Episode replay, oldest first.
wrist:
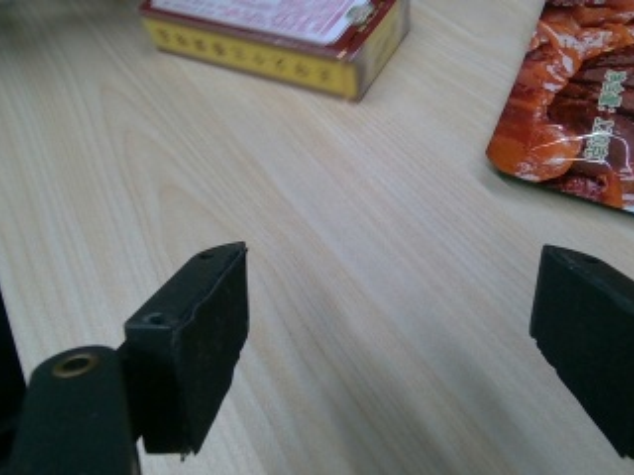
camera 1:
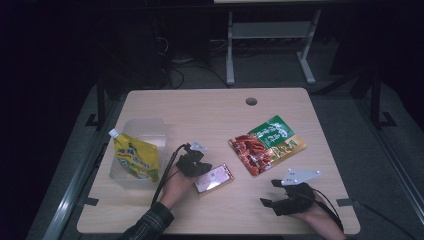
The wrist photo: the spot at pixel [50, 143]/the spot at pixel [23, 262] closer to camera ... The spot at pixel [23, 262].
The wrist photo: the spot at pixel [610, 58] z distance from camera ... 16.7 cm.
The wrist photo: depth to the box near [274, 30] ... 19.2 cm.
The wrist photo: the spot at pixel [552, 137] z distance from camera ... 15.5 cm.
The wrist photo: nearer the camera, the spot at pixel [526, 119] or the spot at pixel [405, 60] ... The spot at pixel [526, 119].
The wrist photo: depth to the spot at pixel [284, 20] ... 19.5 cm.
